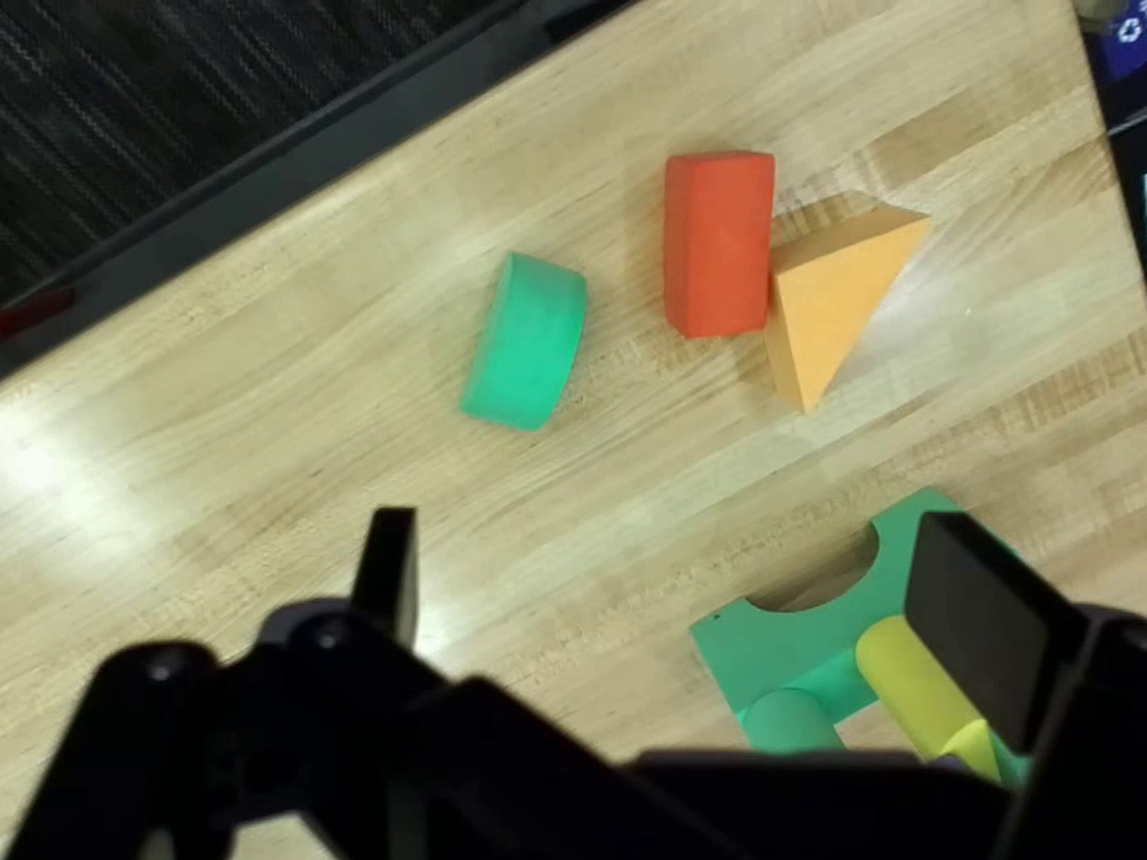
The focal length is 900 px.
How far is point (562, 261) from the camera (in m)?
0.419
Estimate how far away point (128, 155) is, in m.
1.313
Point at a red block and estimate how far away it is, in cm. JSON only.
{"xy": [720, 244], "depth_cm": 38.4}
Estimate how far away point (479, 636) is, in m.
0.493
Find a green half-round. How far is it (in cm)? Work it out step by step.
Location: (524, 341)
Edge pixels: (502, 425), (554, 263)
Span in the image = sqrt((554 - 502)^2 + (425 - 263)^2) = 170 px
Actual span ≈ 7.7 cm
Distance from the camera = focal length * actual span / span in the image = 900 * 7.7 / 170 = 40.8 cm
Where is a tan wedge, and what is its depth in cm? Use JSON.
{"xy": [839, 296], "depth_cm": 40.1}
